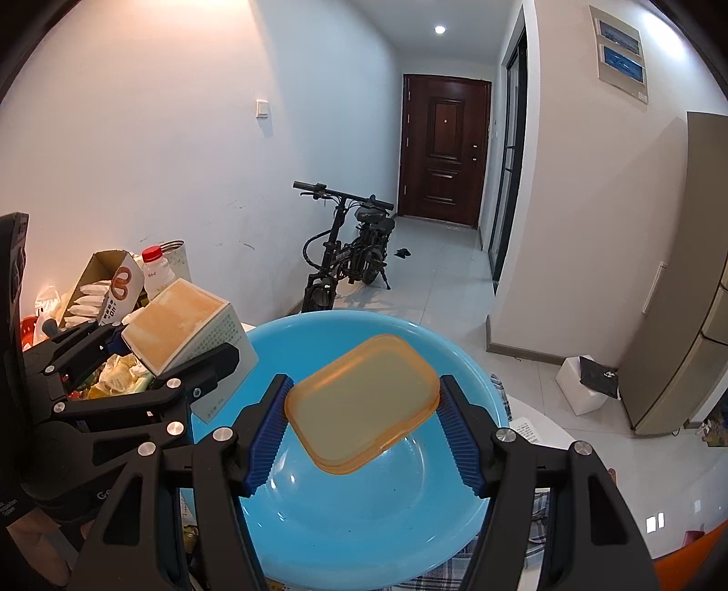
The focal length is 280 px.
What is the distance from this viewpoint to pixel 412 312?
1.87 metres

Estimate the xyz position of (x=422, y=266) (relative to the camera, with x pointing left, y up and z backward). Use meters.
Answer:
(-0.541, 0.366, -2.505)

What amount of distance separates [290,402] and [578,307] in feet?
5.26

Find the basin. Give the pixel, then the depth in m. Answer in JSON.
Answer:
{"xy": [364, 514], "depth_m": 0.235}

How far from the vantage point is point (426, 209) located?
144.48 inches

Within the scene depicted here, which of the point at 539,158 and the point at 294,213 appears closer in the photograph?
the point at 539,158

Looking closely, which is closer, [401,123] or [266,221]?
[266,221]

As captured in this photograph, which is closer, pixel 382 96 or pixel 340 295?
pixel 340 295

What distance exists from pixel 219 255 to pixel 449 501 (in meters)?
1.18

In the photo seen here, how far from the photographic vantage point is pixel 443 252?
2818mm

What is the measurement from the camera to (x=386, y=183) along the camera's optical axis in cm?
306.8

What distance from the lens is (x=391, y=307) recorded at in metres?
1.93

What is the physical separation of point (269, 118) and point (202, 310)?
53.96 inches

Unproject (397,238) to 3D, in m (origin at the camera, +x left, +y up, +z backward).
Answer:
(-0.385, 0.770, -3.080)

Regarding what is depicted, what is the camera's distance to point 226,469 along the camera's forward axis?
0.06 m

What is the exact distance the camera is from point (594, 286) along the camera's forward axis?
1088 millimetres

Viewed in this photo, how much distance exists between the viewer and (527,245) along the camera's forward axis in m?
1.16

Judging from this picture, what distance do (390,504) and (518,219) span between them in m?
1.43

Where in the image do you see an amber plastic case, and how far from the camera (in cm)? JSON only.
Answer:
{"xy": [364, 403], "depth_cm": 10.0}
